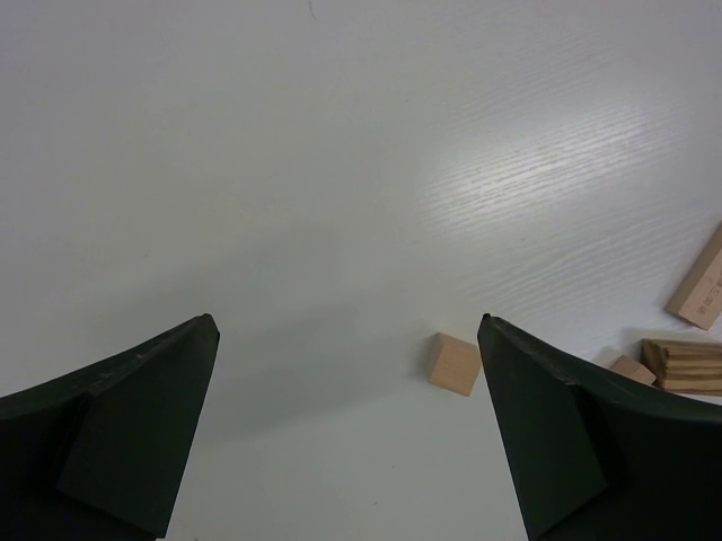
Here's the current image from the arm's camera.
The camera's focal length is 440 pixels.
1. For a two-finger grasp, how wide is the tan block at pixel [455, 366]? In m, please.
Close to 0.031 m.
